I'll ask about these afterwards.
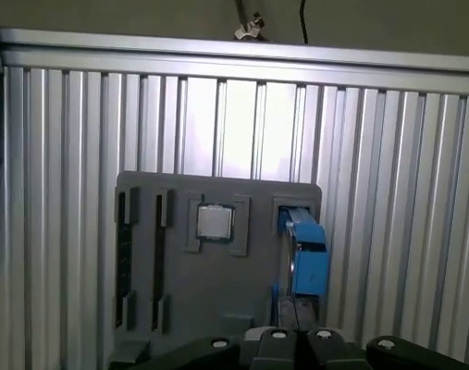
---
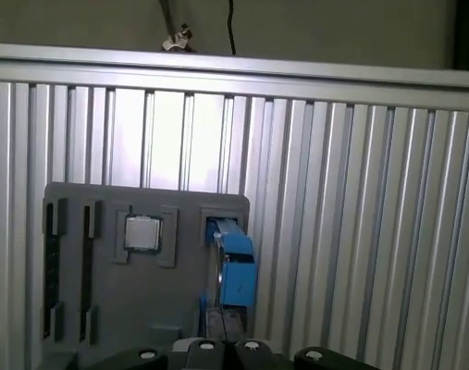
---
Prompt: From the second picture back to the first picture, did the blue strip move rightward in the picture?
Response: yes

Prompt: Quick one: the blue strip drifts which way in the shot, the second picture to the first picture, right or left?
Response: right

